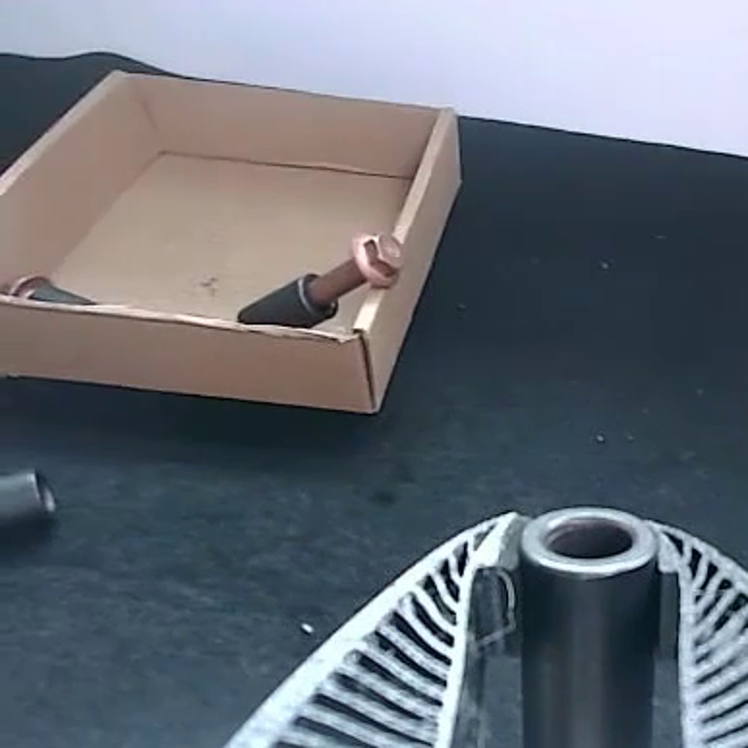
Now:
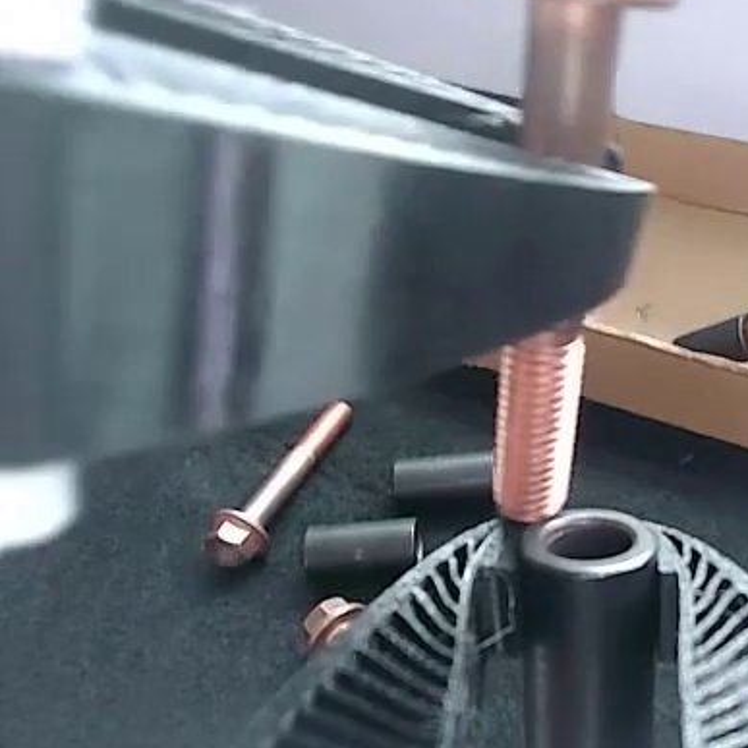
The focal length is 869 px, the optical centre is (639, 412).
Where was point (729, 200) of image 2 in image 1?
[293, 153]
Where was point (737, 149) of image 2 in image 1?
[286, 100]
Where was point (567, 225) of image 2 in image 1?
moved
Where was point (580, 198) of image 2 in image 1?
moved
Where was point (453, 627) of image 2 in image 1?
on the gripper
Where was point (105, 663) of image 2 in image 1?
out of view
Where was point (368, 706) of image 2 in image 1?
on the gripper
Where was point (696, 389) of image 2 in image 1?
[262, 360]
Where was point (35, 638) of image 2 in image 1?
out of view
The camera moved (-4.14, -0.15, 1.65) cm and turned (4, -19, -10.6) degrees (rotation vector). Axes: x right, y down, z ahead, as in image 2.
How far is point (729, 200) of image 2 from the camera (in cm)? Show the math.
Match in image 1: (293, 153)
Lens distortion: small
Without the rotation = (293, 153) rotated by (-4, 19, 10.6) degrees = (643, 203)
Parallax in x = 643 - 729 = -86 px
Pixels from centre = 643 - 639 = 4 px
Depth = (focal length * move right - pixels from centre * move ahead) / parallax = (869 * (-4.14) - 4 * 1.65) / (-86) = (-3597.66 - 6.6) / (-86) = -3604.26 / (-86) = 41.9 cm
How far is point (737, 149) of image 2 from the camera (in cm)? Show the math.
Match in image 1: (286, 100)
Lens distortion: small
Without the rotation = (286, 100) rotated by (-4, 19, 10.6) degrees = (646, 155)
Parallax in x = 646 - 737 = -91 px
Pixels from centre = 646 - 639 = 7 px
Depth = (focal length * move right - pixels from centre * move ahead) / parallax = (869 * (-4.14) - 7 * 1.65) / (-91) = (-3597.66 - 11.55) / (-91) = -3609.21 / (-91) = 39.7 cm
